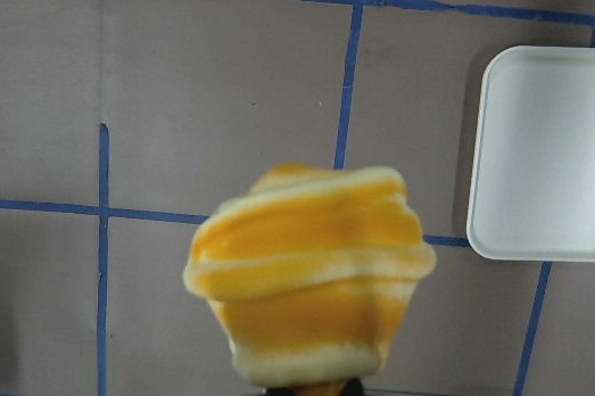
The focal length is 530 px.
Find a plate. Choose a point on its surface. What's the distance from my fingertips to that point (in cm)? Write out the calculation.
Where the fingertips would meet: pixel (307, 372), depth ~ 16.0 cm
Plate: pixel (551, 175), depth ~ 54.5 cm
Forward = object depth - fingertip depth = 54.5 - 16.0 = 38.5 cm
Right of the fingertips ~ 28.0 cm
Down from the fingertips ~ -6.4 cm
Distance = sqrt(forward**2 + right**2 + down**2) = sqrt(38.5**2 + 28.0**2 + (-6.4)**2) = 48.0 cm
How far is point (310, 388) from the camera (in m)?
0.13
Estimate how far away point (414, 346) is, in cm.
59.6
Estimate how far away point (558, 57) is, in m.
0.52
